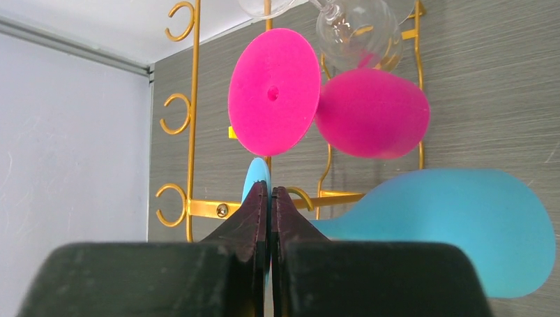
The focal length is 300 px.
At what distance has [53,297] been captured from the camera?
0.03m

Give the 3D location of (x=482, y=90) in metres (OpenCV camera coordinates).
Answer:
(0.272, -0.092, 0.405)

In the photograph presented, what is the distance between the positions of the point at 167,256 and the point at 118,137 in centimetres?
96.6

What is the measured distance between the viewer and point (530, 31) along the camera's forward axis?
380 mm

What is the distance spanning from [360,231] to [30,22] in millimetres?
881

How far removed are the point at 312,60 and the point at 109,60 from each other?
884mm

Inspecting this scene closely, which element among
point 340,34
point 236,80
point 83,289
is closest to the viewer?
point 83,289

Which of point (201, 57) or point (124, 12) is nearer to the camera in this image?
point (124, 12)

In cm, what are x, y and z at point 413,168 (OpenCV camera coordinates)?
(19.9, 1.5, 45.1)

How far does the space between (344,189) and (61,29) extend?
760 millimetres

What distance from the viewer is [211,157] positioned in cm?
71.2

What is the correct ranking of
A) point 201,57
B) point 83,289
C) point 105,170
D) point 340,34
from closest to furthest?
point 83,289 < point 340,34 < point 201,57 < point 105,170

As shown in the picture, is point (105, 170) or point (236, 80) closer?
point (236, 80)

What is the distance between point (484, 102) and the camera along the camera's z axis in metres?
0.40

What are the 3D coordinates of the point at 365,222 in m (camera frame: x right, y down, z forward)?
(0.048, 0.036, 0.171)

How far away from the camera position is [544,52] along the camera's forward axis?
1.216 feet

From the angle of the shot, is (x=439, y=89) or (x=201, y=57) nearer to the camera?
(x=439, y=89)

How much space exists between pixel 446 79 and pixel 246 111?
365 millimetres

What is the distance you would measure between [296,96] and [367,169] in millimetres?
354

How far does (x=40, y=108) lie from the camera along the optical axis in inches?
28.43

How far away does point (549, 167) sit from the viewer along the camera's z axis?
0.36 metres

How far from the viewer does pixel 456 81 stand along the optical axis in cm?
42.4

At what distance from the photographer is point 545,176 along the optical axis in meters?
0.36
